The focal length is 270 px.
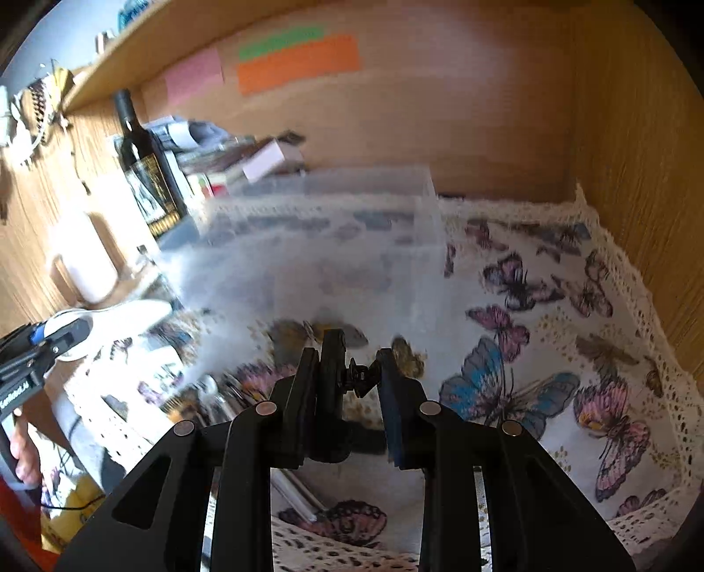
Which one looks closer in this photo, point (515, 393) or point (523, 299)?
point (515, 393)

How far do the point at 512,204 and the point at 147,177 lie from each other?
506mm

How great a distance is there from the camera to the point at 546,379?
0.132 m

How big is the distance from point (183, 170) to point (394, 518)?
464mm

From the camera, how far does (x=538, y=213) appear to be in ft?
0.921

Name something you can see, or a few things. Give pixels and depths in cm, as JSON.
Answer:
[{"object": "small black mount", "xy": [335, 379], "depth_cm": 10.4}, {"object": "butterfly cloth", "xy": [546, 352], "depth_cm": 15.5}]

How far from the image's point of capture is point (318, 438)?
0.080m

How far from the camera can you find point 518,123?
0.275 meters

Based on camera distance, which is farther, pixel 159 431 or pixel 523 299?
pixel 523 299

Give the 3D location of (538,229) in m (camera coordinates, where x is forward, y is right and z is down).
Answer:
(0.270, 0.240, -0.078)

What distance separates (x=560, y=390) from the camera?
11.6 cm

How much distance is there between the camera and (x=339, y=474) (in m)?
0.126

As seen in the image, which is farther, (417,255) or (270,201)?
(270,201)

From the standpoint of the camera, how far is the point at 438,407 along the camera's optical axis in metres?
0.077

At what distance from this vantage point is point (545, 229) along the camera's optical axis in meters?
0.266

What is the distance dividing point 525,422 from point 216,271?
27.6 centimetres

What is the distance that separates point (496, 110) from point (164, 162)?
0.487 m

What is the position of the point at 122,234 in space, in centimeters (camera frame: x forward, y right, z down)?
(38.0, -43.0, -11.0)
